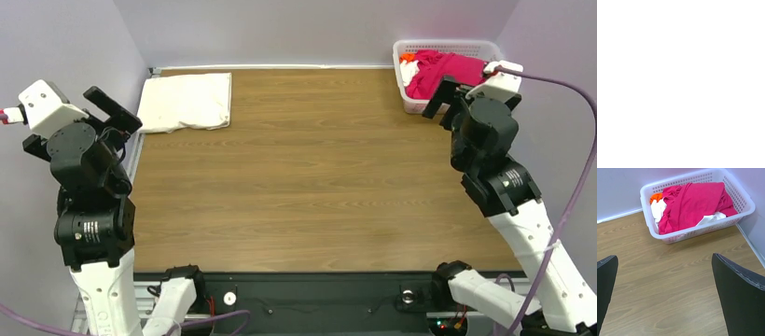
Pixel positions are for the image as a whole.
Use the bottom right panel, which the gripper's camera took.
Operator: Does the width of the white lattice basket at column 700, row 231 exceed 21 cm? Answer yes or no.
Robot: Yes.
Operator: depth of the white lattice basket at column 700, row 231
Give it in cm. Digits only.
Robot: 54.6
